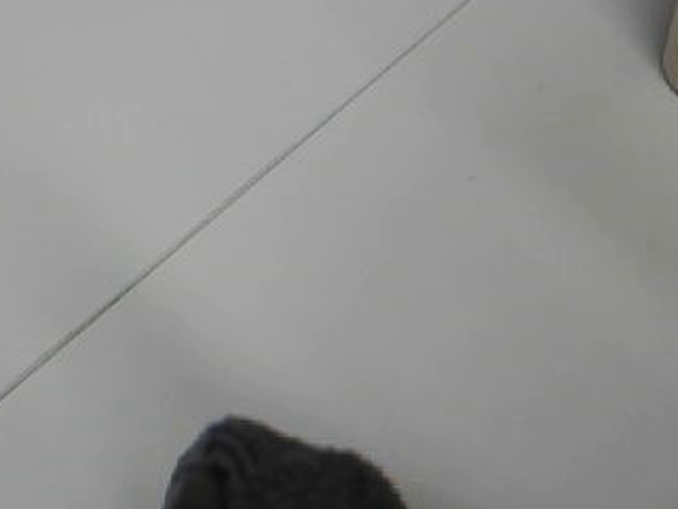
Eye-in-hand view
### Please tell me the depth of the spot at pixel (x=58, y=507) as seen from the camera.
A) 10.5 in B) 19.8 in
B)

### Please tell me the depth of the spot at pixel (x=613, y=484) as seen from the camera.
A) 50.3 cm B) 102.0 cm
A)

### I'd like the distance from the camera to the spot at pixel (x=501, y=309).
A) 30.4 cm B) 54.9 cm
B)

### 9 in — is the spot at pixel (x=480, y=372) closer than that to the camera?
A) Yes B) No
B)

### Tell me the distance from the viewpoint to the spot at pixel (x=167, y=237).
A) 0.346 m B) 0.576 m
B)

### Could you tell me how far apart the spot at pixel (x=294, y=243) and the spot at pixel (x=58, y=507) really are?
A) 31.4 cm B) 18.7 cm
B)

